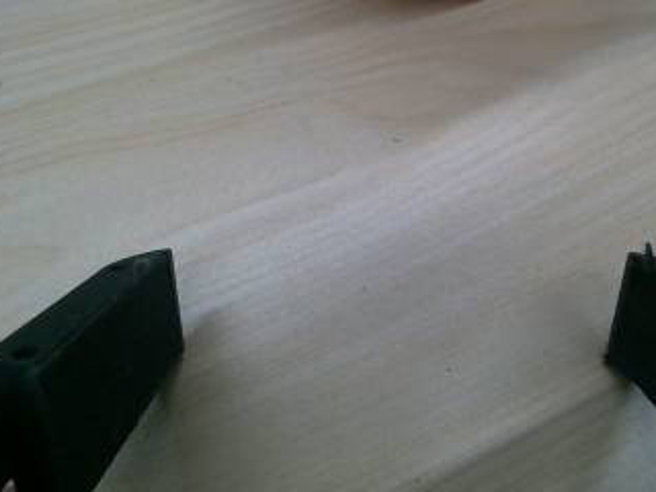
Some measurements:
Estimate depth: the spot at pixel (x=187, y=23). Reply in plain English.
Around 149 millimetres.
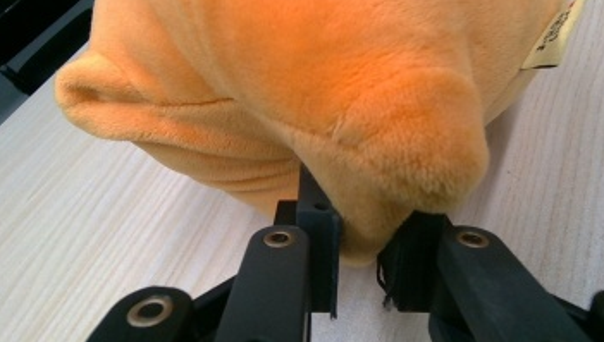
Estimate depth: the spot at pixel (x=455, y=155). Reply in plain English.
Around 58 millimetres.
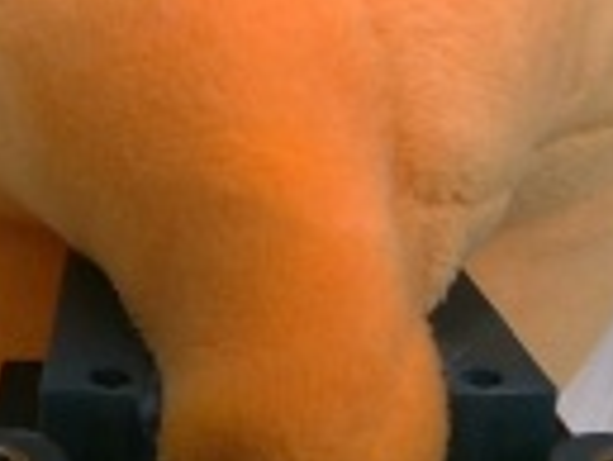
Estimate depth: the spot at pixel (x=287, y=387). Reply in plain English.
Around 75 millimetres.
